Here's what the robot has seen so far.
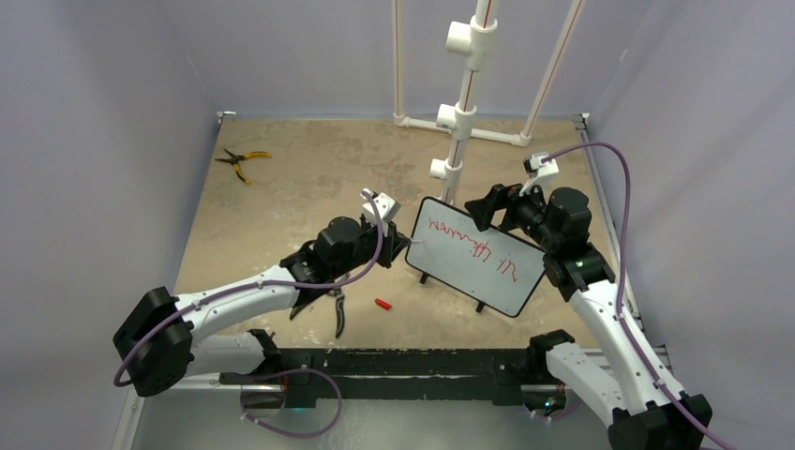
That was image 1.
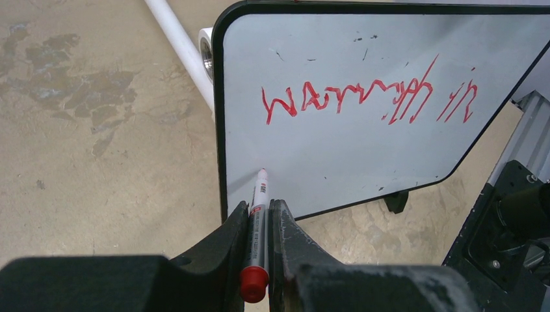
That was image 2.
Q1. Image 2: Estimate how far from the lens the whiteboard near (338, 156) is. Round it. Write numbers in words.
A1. ten inches

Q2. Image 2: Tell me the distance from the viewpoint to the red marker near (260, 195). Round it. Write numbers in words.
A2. six inches

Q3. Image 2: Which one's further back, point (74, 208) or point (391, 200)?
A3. point (391, 200)

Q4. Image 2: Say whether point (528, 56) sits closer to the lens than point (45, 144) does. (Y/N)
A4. Y

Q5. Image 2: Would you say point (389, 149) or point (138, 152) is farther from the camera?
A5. point (138, 152)

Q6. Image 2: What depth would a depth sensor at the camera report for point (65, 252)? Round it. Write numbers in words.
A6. ten inches

